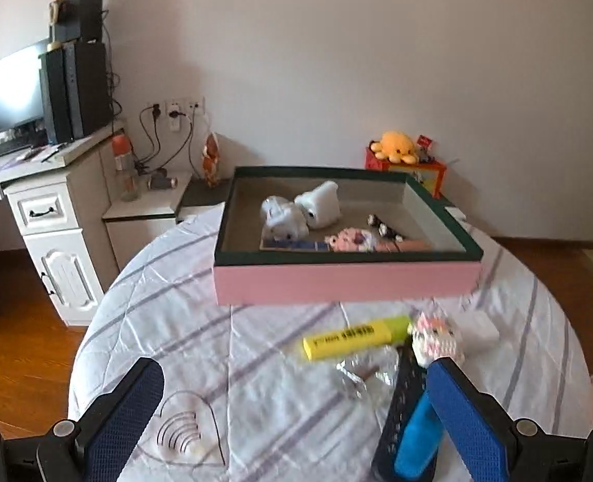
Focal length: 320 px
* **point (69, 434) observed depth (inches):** 2.1
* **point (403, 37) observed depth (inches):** 45.0
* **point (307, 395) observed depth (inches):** 8.5
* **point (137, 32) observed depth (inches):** 39.1
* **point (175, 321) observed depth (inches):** 10.6
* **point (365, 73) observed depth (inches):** 48.2
